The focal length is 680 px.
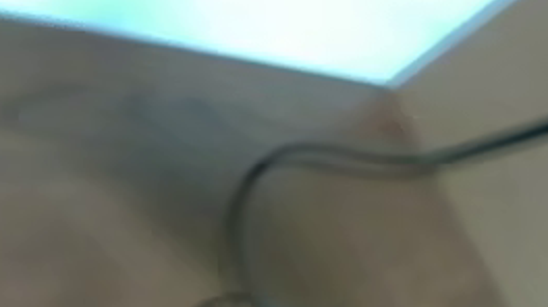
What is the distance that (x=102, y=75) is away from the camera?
59.1 centimetres

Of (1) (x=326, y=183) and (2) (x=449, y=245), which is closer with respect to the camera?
(1) (x=326, y=183)

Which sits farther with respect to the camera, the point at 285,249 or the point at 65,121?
the point at 285,249

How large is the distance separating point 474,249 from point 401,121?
0.21 metres

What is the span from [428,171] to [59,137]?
61.4 centimetres

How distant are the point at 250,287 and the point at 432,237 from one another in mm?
379

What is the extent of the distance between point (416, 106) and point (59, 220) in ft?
2.33

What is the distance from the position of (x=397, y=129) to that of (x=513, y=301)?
29.3cm

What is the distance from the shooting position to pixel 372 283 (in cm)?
72.7

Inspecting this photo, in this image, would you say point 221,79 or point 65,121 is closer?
point 65,121

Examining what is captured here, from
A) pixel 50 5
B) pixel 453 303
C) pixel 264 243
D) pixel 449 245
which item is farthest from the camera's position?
pixel 449 245

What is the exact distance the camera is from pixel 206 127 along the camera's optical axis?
0.66m

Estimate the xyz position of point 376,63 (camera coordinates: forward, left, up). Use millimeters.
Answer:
(969, -141, 124)

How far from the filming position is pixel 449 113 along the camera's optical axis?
103.3 cm

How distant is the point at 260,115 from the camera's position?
740mm

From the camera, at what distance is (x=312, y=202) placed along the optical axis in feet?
2.38

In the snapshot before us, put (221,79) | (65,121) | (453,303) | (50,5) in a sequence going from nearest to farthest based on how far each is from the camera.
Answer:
(65,121) → (50,5) → (221,79) → (453,303)

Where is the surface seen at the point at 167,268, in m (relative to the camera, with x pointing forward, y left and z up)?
(0.524, 0.085, -0.091)

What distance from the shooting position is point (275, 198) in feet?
2.23

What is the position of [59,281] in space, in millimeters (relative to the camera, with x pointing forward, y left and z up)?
(446, 147, -87)

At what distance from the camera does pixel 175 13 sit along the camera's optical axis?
672 millimetres

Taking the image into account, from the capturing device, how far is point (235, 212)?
623 mm

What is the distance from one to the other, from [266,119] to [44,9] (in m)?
0.27
